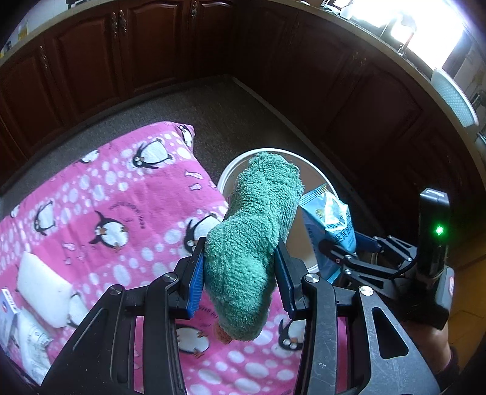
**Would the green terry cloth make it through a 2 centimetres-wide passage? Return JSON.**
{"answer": false}

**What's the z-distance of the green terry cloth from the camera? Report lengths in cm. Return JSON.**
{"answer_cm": 10.1}

